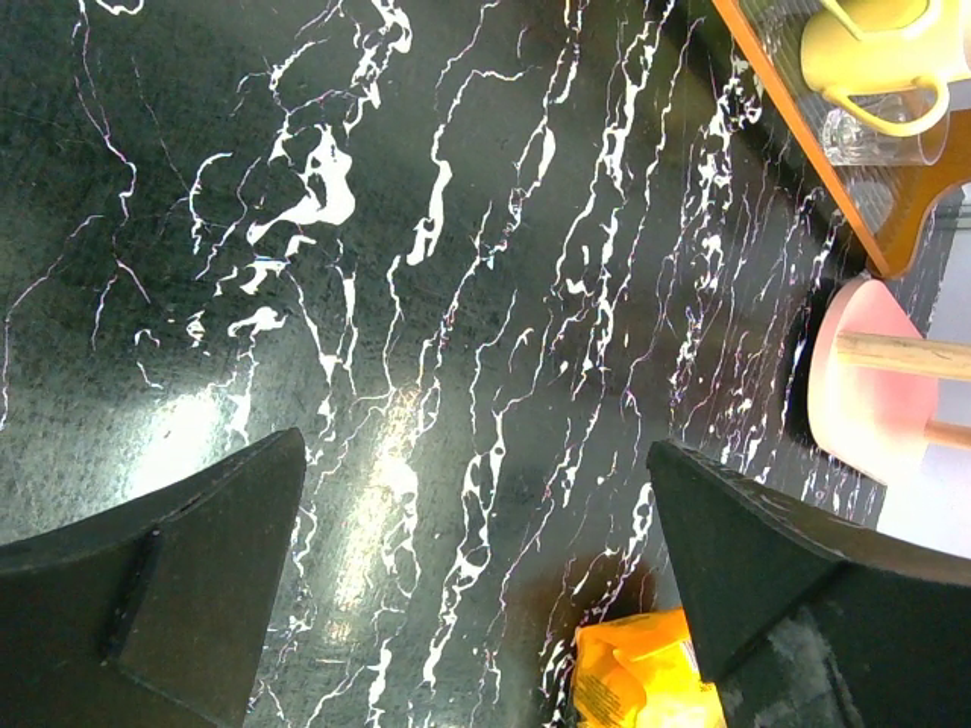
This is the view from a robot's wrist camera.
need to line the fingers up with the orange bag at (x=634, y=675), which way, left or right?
Right
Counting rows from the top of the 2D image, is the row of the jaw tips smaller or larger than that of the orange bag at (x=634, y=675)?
Smaller
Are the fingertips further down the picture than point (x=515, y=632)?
No
